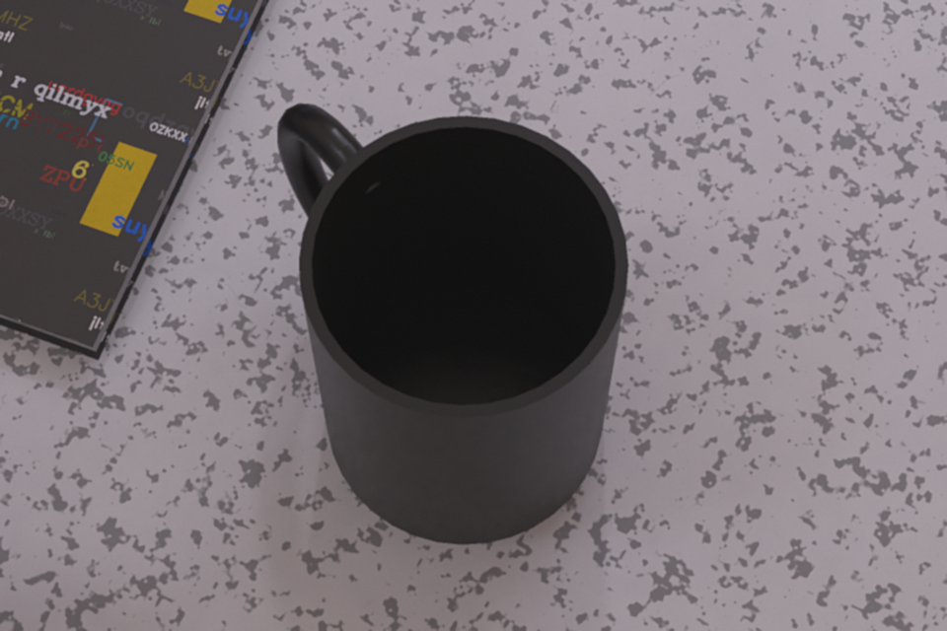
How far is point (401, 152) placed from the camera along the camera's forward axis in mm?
512

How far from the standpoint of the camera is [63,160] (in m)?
0.605

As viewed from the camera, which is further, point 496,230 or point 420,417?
point 496,230

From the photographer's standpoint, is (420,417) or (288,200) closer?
(420,417)

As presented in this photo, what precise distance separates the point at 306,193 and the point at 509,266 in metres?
0.059

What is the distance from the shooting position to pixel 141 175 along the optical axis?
0.603 metres

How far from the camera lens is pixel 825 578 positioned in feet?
1.871

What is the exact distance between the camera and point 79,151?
60.6 centimetres

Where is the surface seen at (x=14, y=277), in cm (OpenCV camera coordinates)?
(-12.8, -1.1, 59.1)

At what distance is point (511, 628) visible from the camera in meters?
0.565

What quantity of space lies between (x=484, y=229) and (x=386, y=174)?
50 millimetres

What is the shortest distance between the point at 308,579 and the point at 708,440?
0.116 metres

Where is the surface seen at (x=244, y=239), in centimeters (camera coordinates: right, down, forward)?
(-6.6, -2.2, 60.8)

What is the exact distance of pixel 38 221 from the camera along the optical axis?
598 millimetres

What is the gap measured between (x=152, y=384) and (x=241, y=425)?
0.092 feet

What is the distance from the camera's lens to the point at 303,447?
23.00 inches

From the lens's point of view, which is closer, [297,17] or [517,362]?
[517,362]
